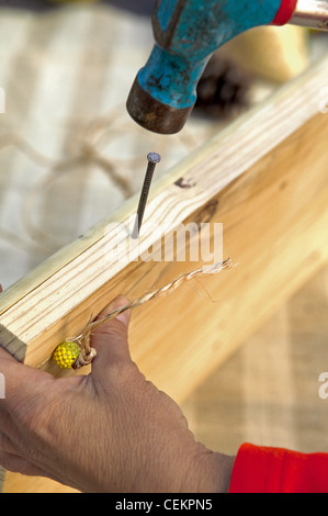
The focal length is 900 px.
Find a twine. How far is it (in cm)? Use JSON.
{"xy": [133, 304], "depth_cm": 42.5}
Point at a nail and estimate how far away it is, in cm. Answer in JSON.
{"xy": [145, 192], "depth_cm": 43.8}
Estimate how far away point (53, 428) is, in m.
0.405
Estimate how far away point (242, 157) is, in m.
0.501
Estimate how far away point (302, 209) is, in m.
0.602
